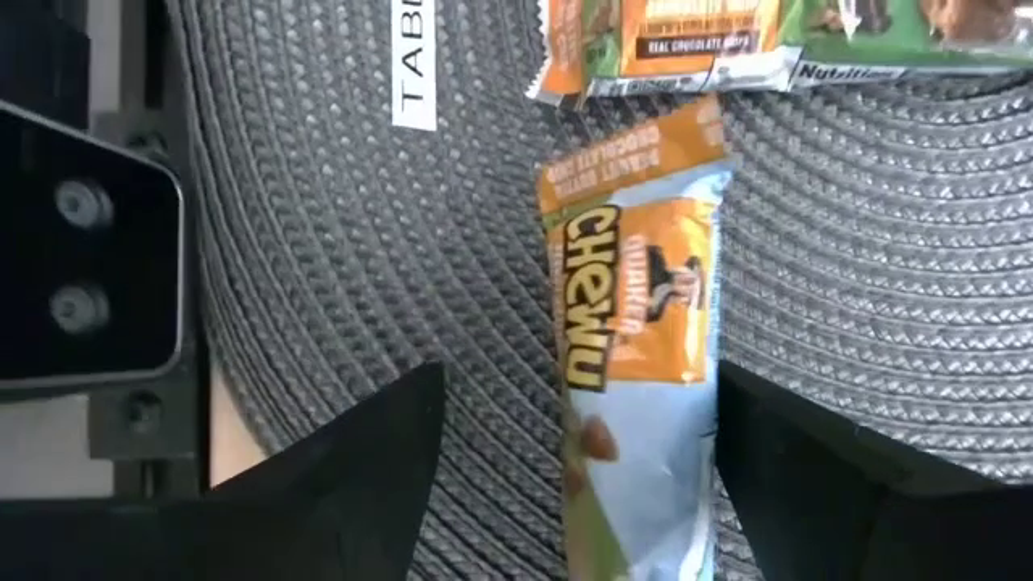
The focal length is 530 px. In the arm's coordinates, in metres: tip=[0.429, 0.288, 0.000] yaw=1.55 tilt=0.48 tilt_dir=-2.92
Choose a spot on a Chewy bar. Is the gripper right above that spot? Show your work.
Chewy bar: pixel (633, 341)
Where the gripper would land: (570, 381)
Error right in the image ≈ 0.011 m
Error up in the image ≈ 0.008 m
Image right, in the arm's axes = (cos(yaw), sin(yaw)) = (cos(1.55), sin(1.55)) = (0.021, 1.000)
Image up, in the arm's axes = (-sin(yaw), cos(yaw)) = (-1.000, 0.021)
Move = error right * image right + error up * image up = 0.011 * (0.021, 1.000) + 0.008 * (-1.000, 0.021) = (-0.008, 0.011) m
New position = tip + move = (0.429, 0.288) + (-0.008, 0.011) = (0.421, 0.299) m
Distance to move = sqrt((-0.008)^2 + 0.011^2) = 0.014 m
Lined up (within 0.02 m)? 0.014 < 0.02, so yes
